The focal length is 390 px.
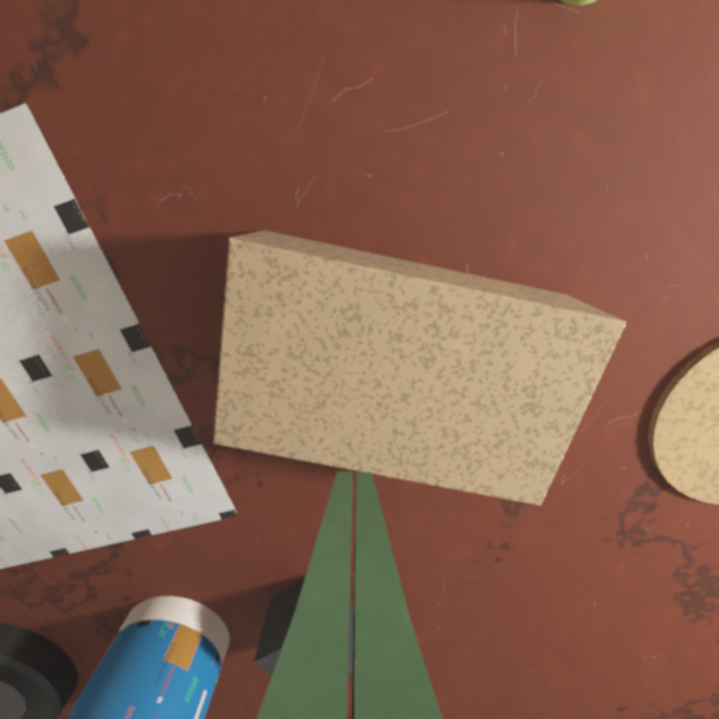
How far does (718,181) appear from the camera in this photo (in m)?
0.15

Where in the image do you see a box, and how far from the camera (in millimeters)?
(403, 366), 139 millimeters

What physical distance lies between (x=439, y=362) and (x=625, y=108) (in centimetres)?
11.9

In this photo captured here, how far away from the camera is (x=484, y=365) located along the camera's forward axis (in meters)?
0.14

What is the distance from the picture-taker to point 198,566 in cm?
23.9

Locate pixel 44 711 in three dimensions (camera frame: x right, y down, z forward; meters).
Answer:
(-0.213, 0.238, 0.265)

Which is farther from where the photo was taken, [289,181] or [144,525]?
[144,525]

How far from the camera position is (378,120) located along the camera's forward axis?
0.15 metres

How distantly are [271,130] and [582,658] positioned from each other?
1.155 feet

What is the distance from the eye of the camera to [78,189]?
0.16 m

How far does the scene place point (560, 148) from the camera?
0.15 m

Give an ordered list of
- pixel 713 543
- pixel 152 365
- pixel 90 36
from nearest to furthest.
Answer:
pixel 90 36, pixel 152 365, pixel 713 543

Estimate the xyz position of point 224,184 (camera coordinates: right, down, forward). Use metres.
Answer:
(-0.055, -0.072, 0.161)

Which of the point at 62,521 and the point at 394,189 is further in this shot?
the point at 62,521

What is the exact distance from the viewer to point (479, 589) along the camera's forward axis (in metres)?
0.24

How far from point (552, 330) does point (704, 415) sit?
119 millimetres

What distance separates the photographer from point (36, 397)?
200 millimetres

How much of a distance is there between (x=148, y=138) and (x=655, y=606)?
1.193ft
